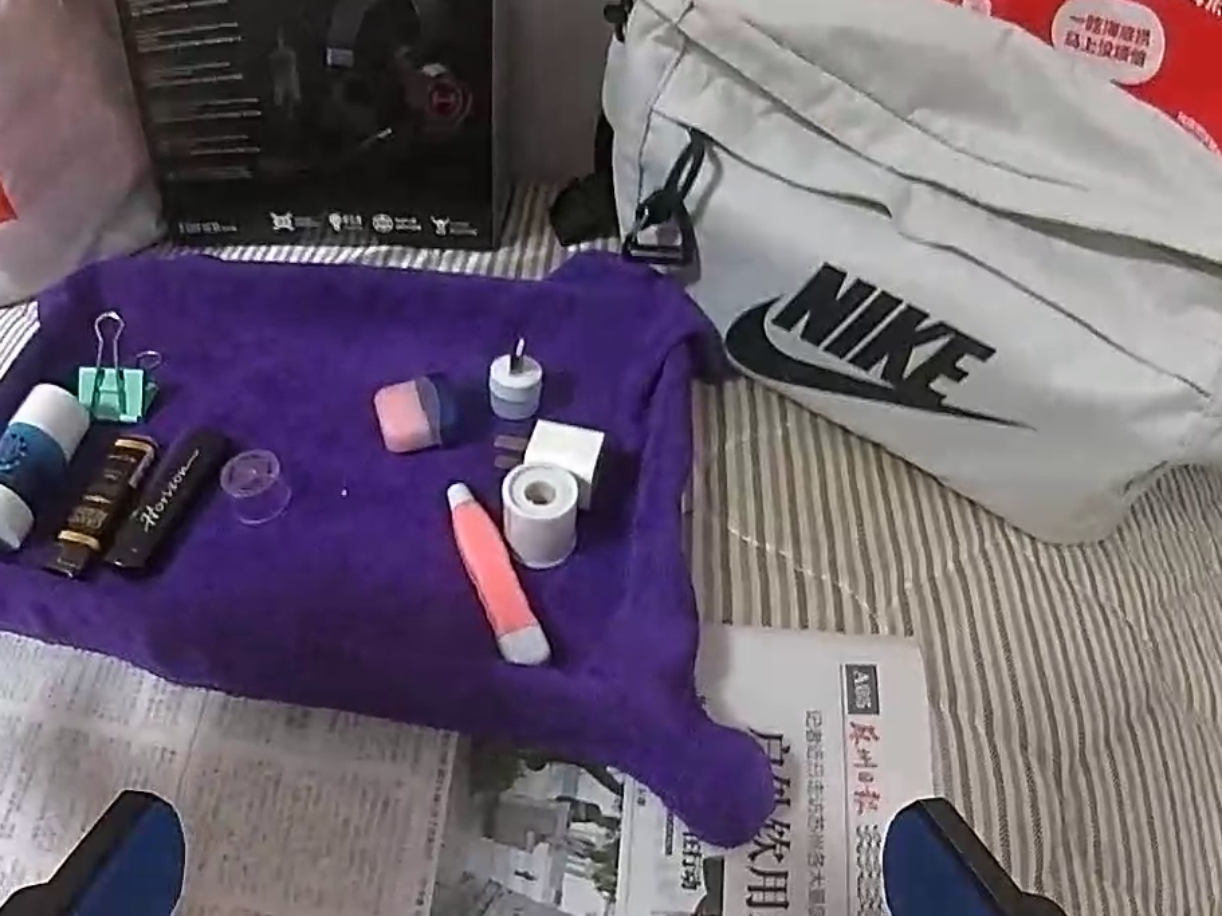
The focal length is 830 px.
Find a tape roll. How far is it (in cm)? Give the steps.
Location: (535, 495)
Endpoints: (541, 464), (541, 569)
Apparent size = 569 - 464 = 105 px
Real size ~ 4.0 cm
Distance from the camera = focal length * real size / apparent size = 830 * 4.0 / 105 = 31.6 cm
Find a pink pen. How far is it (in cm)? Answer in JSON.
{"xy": [514, 610], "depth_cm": 30.1}
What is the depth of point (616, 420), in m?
0.370
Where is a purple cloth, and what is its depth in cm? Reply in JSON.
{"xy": [342, 604], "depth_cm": 31.5}
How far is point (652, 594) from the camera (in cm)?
28.3
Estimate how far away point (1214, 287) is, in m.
0.233
